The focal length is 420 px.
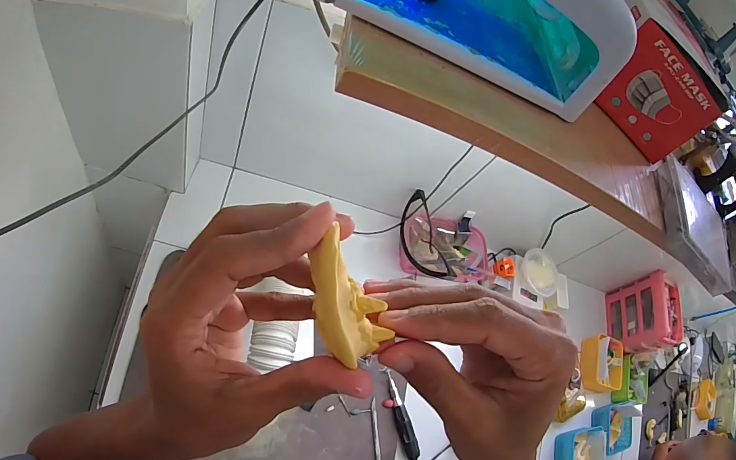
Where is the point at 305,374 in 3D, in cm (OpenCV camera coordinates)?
(-2.3, 5.6, 15.4)

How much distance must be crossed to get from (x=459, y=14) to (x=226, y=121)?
1.813 feet

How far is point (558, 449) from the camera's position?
0.80 m

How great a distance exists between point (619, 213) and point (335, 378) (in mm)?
231

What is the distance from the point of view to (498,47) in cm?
23.7

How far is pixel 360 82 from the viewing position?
193 millimetres

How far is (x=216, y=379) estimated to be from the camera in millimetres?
155

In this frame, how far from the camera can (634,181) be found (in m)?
0.27

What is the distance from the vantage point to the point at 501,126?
0.702ft

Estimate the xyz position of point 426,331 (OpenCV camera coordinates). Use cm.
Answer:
(2.5, 4.0, 16.3)

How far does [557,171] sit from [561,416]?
2.684ft

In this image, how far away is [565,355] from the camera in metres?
0.16

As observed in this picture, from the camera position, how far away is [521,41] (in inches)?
10.14

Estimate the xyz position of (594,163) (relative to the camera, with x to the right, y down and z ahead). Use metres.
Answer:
(0.156, -0.044, 0.248)

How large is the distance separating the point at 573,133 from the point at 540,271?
0.64 meters

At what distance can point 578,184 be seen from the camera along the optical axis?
238 millimetres
